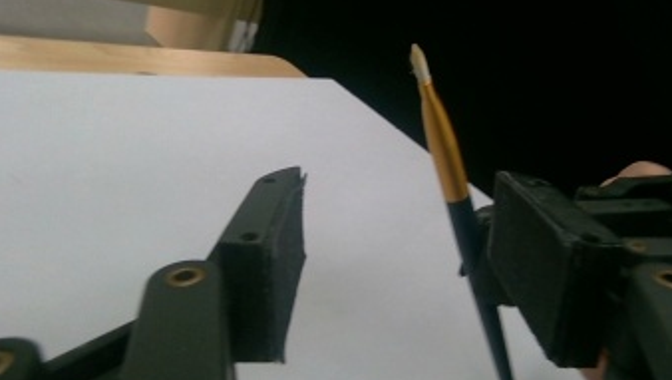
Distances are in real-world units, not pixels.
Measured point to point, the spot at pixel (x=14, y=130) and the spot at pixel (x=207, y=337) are 30 cm apart.
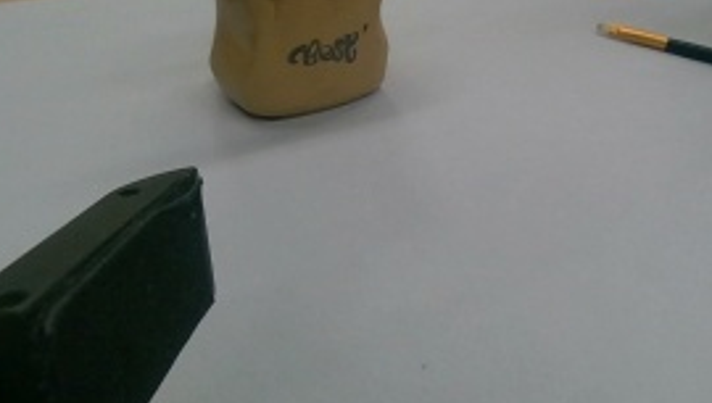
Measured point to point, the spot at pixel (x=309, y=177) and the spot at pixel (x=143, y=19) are 19 cm apart.
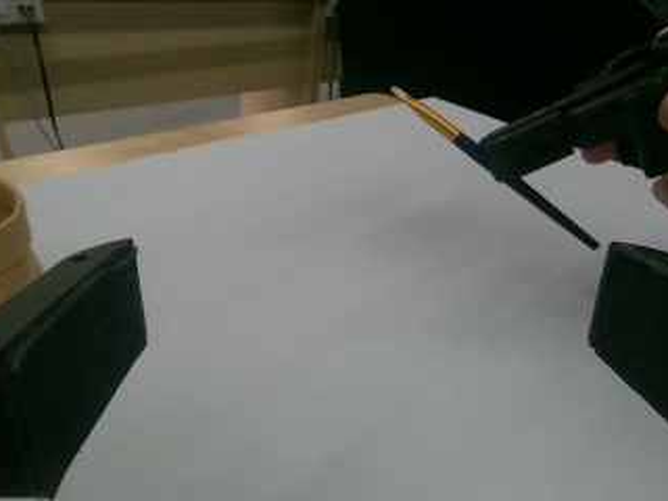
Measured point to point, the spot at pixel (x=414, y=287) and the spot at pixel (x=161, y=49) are 152 cm apart.
